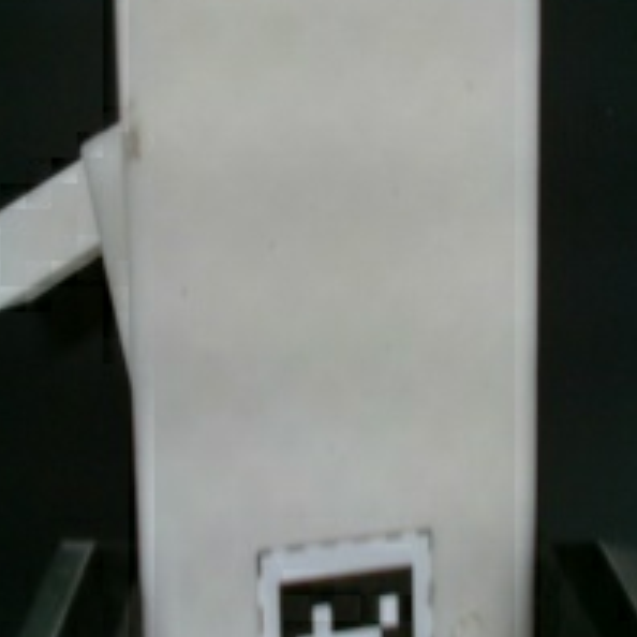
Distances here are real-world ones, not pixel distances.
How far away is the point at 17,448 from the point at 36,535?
0.03 m

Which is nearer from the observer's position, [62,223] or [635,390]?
[62,223]

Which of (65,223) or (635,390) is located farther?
(635,390)

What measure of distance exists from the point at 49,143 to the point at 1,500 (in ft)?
0.32

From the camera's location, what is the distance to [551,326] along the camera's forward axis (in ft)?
0.81

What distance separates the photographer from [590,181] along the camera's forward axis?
0.24m

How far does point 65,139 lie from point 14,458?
0.09 m

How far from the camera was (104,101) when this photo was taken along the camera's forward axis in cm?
23.2

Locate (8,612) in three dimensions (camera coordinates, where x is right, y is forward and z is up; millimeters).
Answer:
(-150, 246, -80)

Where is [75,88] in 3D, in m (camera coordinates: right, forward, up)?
(-0.111, 0.232, 0.059)

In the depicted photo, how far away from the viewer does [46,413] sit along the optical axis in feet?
0.79

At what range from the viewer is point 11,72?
0.23m

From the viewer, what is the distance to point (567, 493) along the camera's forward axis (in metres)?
0.25

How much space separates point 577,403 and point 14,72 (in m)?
0.28

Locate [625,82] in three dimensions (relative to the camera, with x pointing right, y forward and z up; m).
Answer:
(0.145, 0.242, 0.063)

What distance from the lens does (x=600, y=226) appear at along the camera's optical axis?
0.24 m

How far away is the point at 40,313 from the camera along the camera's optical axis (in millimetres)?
238

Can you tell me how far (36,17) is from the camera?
0.23m

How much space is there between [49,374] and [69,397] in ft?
0.04

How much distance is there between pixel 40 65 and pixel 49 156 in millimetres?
23
